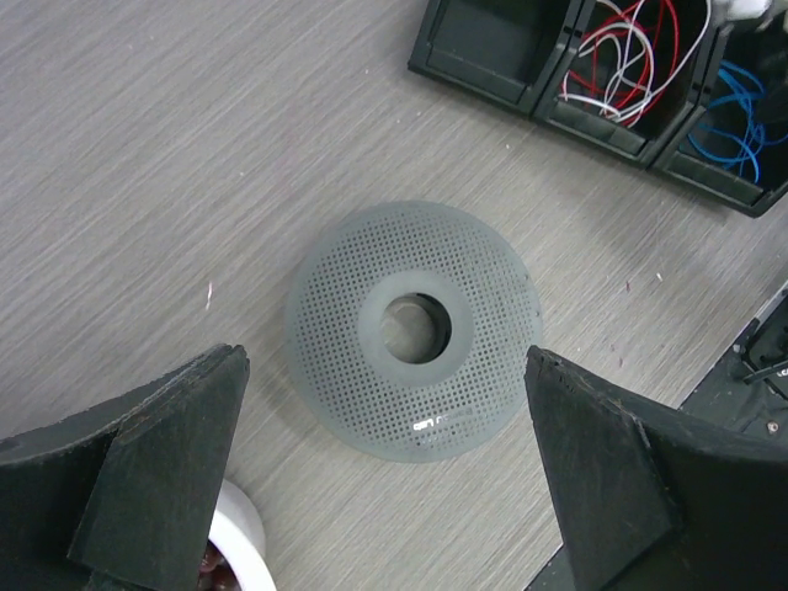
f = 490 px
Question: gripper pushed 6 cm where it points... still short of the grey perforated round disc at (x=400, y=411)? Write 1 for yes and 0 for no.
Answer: 1

